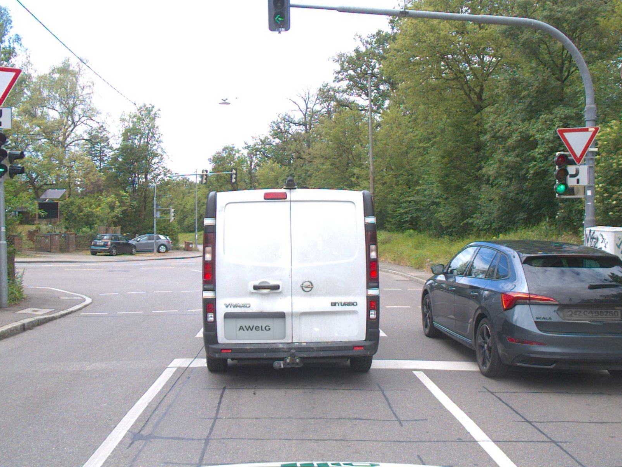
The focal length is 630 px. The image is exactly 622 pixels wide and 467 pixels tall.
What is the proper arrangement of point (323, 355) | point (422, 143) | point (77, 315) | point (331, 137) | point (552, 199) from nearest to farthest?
1. point (323, 355)
2. point (77, 315)
3. point (552, 199)
4. point (422, 143)
5. point (331, 137)

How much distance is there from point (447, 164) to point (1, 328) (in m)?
24.0

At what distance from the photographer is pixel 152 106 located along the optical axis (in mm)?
63027

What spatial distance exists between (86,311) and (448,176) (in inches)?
838

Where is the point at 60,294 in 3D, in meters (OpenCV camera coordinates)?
(-6.44, 1.50, 16.01)

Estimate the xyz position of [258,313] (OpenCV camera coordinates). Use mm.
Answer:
(-503, 738, 6051)

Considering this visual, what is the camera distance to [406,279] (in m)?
21.0

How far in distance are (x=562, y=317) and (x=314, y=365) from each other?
2440mm

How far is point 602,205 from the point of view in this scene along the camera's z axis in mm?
16832

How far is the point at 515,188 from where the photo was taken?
21707mm

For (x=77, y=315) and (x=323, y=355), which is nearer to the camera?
(x=323, y=355)

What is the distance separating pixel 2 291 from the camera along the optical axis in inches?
489

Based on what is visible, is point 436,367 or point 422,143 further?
point 422,143

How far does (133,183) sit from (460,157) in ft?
137

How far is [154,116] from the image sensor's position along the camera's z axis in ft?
206

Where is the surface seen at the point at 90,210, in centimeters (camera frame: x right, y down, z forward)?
(-1614, -161, 4567)

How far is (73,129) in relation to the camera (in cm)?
6006

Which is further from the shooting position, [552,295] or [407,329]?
[407,329]

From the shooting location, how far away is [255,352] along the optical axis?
5982mm

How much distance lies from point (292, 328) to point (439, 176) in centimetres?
2604

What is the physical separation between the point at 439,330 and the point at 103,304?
8224 mm

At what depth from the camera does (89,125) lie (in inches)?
2496

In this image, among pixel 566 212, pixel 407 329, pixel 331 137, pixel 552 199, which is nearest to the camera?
pixel 407 329
